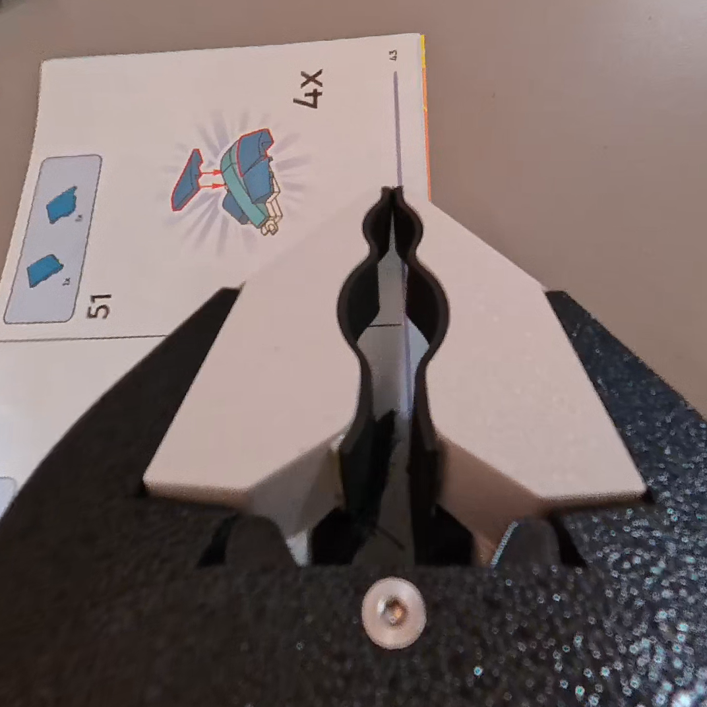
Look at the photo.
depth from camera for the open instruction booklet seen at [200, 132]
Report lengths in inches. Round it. 6in
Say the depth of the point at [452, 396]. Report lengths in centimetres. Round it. 8cm
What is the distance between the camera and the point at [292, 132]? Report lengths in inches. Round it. 6in
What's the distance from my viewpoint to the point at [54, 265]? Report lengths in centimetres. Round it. 16cm
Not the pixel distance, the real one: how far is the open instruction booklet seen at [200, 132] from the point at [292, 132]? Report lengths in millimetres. 30mm
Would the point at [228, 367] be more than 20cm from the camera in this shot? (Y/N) N
